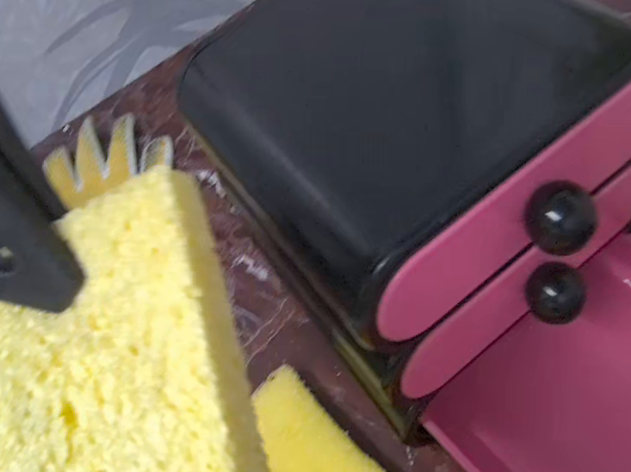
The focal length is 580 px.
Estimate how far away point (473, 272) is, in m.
0.259
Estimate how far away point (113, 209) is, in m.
0.149
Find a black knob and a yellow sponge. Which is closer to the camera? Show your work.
Black knob: at (563, 217), depth ≈ 24.1 cm
Yellow sponge: at (121, 468), depth ≈ 13.5 cm
Compare the depths: 13.5 < 24.1
Closer: yellow sponge
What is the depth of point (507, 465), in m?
0.333
